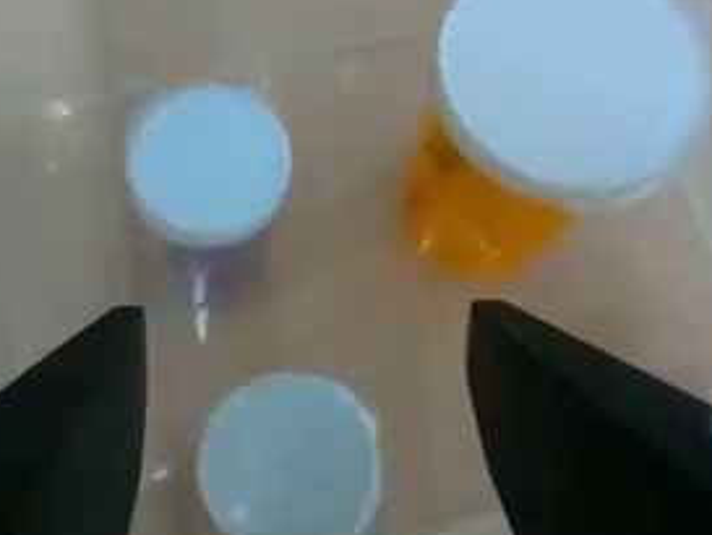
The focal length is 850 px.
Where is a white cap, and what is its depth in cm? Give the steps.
Pixel: (572, 61)
Edges: (436, 78), (708, 78)
Span in the image = 708 - 436 = 272 px
Real span ≈ 4.3 cm
Distance from the camera = focal length × real span / span in the image = 850 × 4.3 / 272 = 13.4 cm
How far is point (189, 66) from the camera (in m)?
0.213
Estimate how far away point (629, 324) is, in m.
0.192
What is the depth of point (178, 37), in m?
0.216
